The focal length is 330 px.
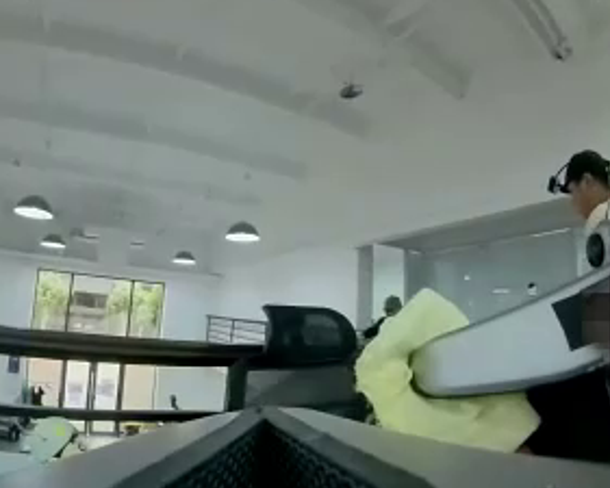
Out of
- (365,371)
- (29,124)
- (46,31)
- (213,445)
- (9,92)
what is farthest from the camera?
(29,124)

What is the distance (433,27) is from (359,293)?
11.780 ft

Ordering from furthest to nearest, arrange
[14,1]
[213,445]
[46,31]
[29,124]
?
[29,124] → [46,31] → [14,1] → [213,445]

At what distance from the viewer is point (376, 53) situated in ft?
11.153

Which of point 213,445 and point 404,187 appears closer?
point 213,445

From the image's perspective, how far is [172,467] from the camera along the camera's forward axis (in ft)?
0.198

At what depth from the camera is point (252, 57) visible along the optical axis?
3.336 m

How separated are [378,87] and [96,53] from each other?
10.850 feet

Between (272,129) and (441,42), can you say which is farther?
(272,129)

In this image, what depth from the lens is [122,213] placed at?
5689 mm

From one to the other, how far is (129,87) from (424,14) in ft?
10.764

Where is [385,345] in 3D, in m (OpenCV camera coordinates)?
(0.037, 0.044, 0.147)

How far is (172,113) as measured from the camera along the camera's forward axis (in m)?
3.928

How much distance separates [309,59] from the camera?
3.475 meters

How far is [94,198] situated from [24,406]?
5599 mm

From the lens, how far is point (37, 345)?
64.3 cm

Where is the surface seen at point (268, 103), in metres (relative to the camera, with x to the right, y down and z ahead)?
(-0.385, -1.767, 3.944)

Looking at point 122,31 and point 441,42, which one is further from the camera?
point 441,42

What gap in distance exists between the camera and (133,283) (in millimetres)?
5793

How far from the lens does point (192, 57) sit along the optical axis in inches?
124.89

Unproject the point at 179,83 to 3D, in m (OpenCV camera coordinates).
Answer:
(-1.374, -1.948, 3.441)

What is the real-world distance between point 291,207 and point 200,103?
2.883 m

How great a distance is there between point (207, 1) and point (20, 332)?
3.132m
